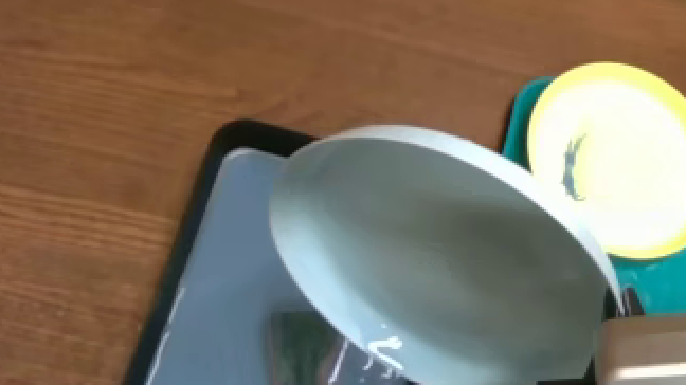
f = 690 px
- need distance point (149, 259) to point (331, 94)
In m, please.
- 0.20 m
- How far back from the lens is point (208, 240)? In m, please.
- 0.52 m
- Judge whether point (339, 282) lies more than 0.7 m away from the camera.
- no
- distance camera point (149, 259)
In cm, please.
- 52 cm
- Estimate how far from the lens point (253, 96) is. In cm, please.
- 58 cm
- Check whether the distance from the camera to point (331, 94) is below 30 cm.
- no
